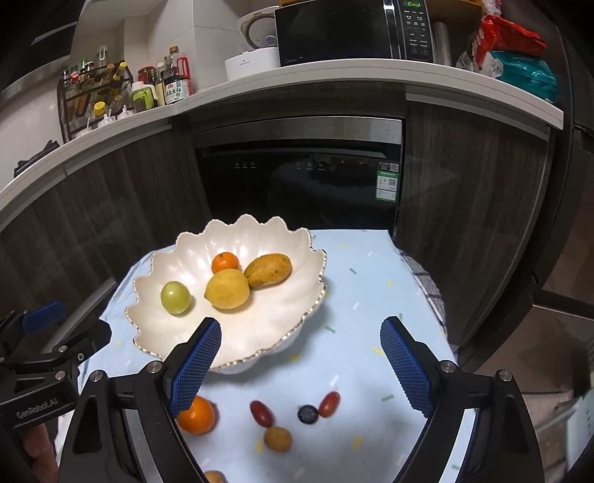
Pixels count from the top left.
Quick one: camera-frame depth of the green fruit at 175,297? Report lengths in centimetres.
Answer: 28.6
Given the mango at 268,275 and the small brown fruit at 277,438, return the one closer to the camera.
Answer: small brown fruit
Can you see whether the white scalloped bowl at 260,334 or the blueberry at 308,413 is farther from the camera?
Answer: white scalloped bowl
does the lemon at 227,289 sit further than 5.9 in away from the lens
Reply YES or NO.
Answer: YES
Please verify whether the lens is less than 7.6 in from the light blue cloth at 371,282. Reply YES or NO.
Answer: NO
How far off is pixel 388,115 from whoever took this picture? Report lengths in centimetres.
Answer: 34.6
